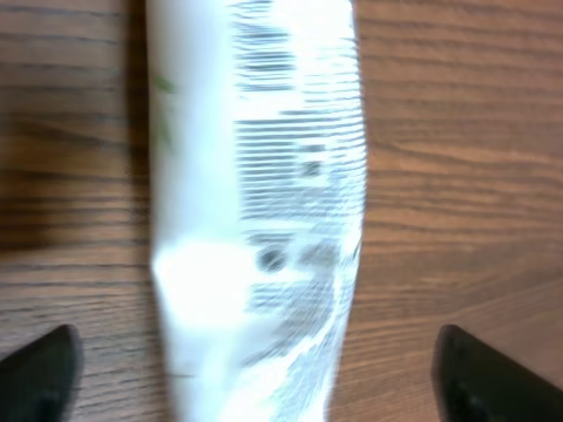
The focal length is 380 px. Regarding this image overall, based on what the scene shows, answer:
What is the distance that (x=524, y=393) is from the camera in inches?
2.61

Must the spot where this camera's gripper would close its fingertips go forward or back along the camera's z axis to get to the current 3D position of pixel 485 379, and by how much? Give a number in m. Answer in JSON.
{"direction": "back", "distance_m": 0.019}

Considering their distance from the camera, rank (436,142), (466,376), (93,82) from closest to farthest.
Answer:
(466,376)
(93,82)
(436,142)

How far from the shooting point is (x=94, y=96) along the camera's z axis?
0.377ft

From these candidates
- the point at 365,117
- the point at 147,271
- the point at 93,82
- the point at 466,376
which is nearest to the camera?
the point at 466,376

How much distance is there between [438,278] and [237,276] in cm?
14.0

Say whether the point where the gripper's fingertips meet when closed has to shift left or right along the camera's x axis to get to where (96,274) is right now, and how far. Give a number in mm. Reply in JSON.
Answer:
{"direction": "left", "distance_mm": 55}

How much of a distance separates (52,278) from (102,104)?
0.059m

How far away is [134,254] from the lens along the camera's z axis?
5.15 inches

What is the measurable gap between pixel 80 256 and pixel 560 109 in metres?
0.264

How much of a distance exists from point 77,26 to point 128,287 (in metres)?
0.086

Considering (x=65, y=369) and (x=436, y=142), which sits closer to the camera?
(x=65, y=369)

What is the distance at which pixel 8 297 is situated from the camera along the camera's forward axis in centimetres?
11.4

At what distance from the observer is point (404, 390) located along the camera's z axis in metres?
0.218

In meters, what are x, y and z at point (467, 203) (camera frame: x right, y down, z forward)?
(0.098, -0.004, 0.210)

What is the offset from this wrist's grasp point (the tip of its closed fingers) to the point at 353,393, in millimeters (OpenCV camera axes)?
(45, 60, 104)

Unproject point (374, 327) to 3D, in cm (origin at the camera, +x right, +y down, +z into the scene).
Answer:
(4.7, 5.9, 19.6)

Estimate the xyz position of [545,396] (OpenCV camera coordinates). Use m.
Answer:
(0.042, 0.030, 0.064)

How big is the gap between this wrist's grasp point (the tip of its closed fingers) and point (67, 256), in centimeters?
7.0

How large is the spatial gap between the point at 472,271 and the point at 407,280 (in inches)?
1.95

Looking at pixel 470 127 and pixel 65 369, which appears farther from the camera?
pixel 470 127

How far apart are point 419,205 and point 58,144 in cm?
15.9

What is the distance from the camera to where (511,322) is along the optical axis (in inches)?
10.05

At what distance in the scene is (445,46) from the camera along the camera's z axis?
18.0 centimetres

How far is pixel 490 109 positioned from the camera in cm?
20.4

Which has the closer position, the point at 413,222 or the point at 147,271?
the point at 147,271

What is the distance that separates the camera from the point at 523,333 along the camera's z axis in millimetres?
264
